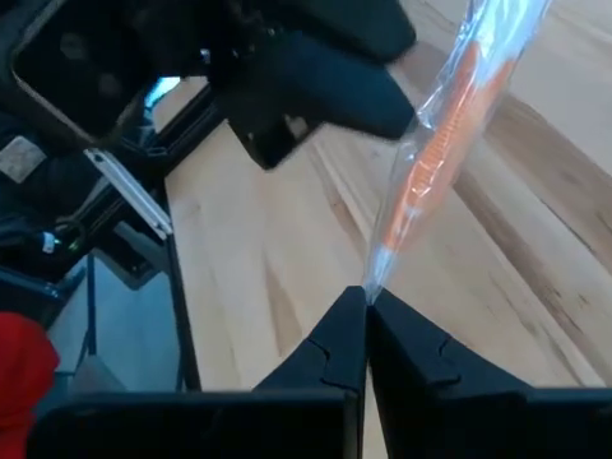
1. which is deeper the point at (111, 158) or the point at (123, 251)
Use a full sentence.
Of the point at (111, 158) and the point at (123, 251), the camera is farther from the point at (123, 251).
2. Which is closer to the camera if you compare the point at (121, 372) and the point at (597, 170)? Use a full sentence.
Of the point at (121, 372) and the point at (597, 170), the shallower in depth is the point at (597, 170).
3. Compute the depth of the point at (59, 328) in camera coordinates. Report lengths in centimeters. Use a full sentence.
The point at (59, 328) sits 243.8cm from the camera.
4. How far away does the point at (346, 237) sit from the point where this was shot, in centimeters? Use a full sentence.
The distance between the lens and the point at (346, 237) is 38.5cm.
